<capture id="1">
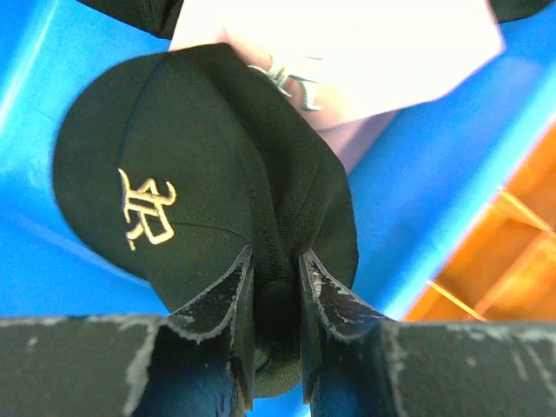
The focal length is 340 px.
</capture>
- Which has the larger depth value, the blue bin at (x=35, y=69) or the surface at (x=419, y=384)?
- That would be the blue bin at (x=35, y=69).
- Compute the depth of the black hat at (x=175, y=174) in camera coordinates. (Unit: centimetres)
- Its depth is about 15.8 centimetres.
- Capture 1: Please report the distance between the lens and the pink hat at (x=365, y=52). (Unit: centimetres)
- It's 16.1 centimetres away.
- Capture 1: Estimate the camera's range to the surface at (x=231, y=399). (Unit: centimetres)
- Maybe 6.0 centimetres.
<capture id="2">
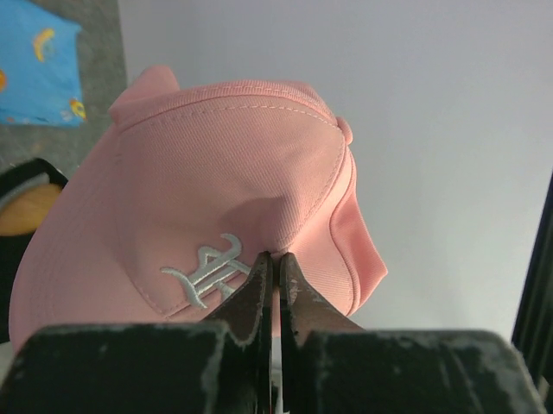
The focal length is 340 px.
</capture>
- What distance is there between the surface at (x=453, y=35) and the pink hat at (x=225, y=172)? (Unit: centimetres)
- Straight line: 72.2 centimetres.
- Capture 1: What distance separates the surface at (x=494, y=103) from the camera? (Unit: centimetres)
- The depth is 16.2 centimetres.
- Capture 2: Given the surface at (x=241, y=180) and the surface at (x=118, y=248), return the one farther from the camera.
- My answer is the surface at (x=118, y=248).
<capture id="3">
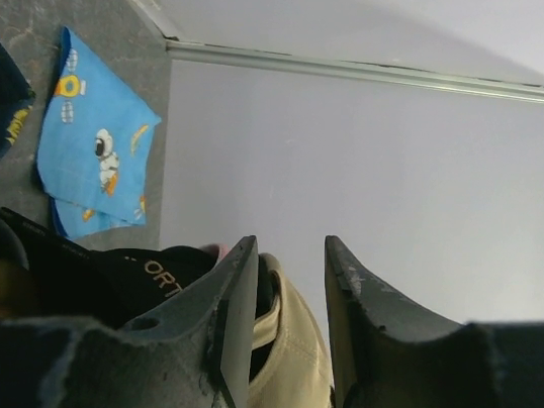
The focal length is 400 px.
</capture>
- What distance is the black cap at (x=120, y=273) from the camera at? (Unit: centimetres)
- Somewhere near 22.8 centimetres.
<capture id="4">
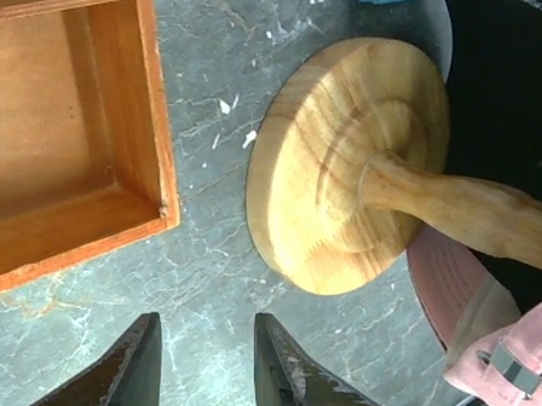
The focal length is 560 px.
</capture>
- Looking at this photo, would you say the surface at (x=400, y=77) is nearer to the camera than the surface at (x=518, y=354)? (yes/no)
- no
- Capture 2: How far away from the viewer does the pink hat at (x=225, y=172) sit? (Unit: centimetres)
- That's 15.1 centimetres.
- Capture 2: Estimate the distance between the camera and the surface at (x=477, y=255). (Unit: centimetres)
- Roughly 80.3 centimetres from the viewpoint.
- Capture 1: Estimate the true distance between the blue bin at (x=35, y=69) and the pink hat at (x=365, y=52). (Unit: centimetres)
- They're about 22.9 centimetres apart.
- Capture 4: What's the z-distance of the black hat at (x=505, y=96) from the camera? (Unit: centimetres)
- 31.7 centimetres or so.
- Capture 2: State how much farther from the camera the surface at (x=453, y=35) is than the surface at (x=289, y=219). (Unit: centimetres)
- It's 52.6 centimetres deeper.
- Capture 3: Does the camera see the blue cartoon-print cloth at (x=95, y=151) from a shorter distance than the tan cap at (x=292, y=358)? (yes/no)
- no
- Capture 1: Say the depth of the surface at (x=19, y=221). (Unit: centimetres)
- Maybe 25.8 centimetres.
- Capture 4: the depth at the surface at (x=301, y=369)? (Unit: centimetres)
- 10.0 centimetres.
